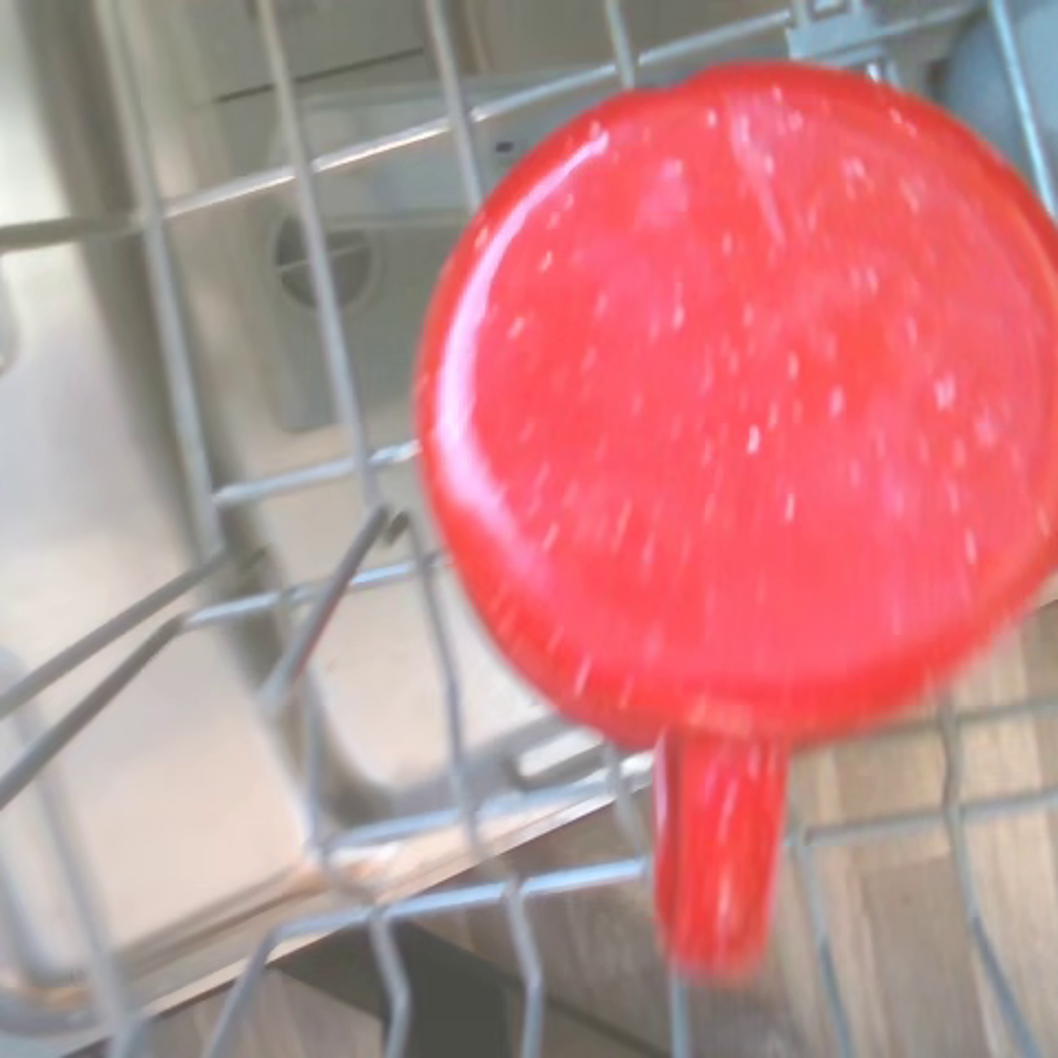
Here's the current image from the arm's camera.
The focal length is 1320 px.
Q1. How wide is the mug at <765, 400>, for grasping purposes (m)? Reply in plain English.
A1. It's about 0.081 m across.

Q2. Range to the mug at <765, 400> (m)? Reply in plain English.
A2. Maybe 0.160 m.

